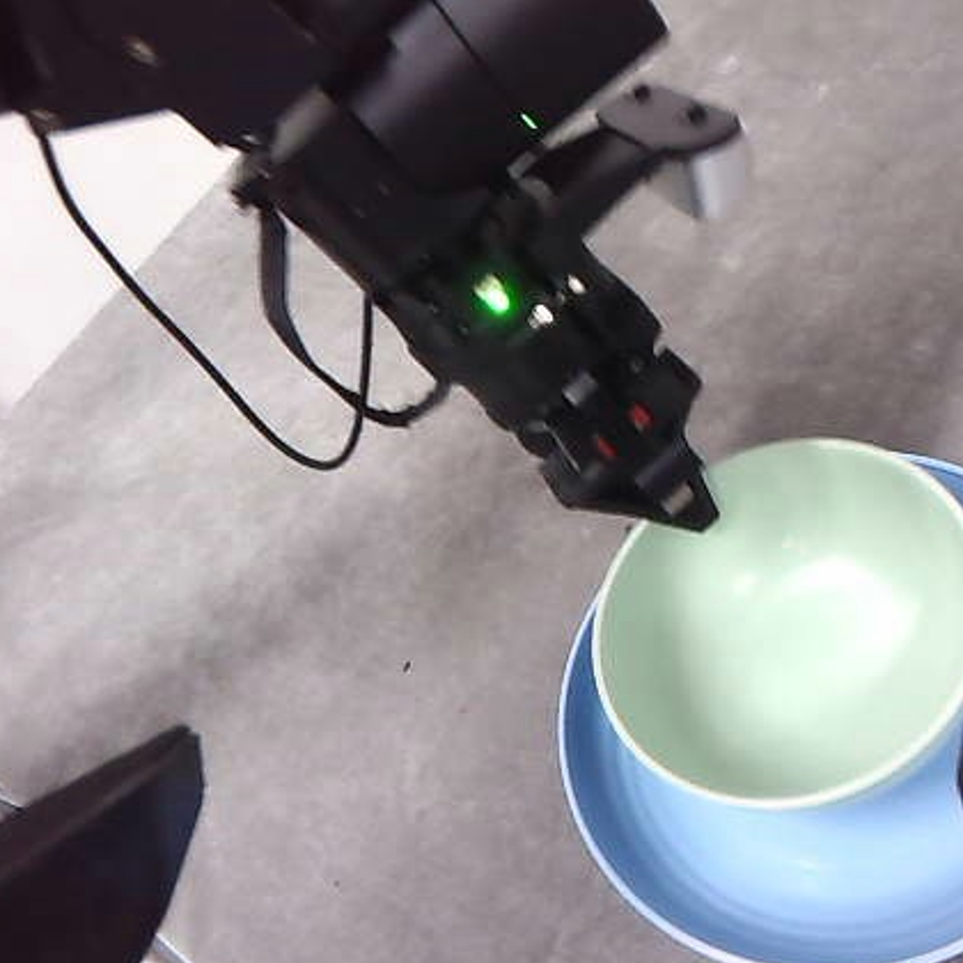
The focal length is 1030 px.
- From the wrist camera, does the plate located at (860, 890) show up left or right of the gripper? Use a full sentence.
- The side of the gripper that the plate located at (860, 890) is on is the right.
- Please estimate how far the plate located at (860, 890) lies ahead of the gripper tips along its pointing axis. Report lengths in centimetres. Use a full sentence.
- In the pointing direction, the distance still to close between the jaws and the plate located at (860, 890) is 16.6 centimetres.
